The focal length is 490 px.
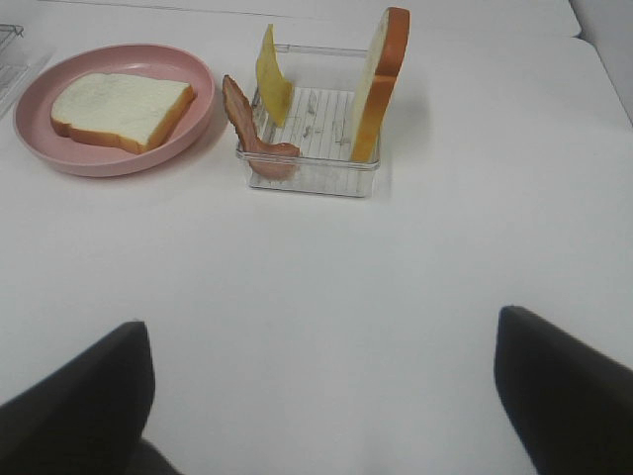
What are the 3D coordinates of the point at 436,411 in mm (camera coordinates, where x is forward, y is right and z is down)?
(346, 83, 133)

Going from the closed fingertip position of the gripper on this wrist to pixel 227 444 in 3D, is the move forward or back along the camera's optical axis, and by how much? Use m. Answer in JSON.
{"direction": "forward", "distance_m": 0.210}

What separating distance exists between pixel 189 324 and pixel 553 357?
0.332 meters

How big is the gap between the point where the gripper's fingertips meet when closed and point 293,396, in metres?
0.251

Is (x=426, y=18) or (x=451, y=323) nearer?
(x=451, y=323)

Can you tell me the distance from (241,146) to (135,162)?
0.105m

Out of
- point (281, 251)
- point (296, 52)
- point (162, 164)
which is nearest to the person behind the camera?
point (281, 251)

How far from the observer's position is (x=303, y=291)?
40.9cm

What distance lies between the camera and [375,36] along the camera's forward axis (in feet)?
1.585

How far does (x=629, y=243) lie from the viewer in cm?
44.4

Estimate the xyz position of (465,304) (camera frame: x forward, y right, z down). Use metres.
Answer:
(0.402, 0.120, 0.069)

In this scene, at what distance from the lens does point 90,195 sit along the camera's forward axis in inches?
18.78

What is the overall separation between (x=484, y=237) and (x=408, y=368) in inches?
5.85

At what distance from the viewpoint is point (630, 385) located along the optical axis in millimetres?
82

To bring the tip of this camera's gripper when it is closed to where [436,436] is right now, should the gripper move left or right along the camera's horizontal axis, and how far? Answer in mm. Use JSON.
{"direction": "right", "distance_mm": 80}

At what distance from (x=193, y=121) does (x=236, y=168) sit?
8.4 centimetres

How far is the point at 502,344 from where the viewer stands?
11.6 centimetres

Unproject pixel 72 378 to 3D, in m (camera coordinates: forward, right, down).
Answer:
(0.090, -0.044, 0.029)

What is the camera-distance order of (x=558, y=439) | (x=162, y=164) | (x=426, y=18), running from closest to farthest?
1. (x=558, y=439)
2. (x=162, y=164)
3. (x=426, y=18)

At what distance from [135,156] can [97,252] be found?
0.098 m

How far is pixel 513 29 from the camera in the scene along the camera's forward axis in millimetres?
680

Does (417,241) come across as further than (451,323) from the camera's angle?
Yes

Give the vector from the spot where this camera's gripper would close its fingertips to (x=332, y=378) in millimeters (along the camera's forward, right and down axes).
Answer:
(240, 12, 84)

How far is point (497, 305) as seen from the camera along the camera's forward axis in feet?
1.317

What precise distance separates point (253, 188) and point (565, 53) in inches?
17.72

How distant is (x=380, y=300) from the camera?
40.3 cm

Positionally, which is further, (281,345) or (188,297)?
(188,297)
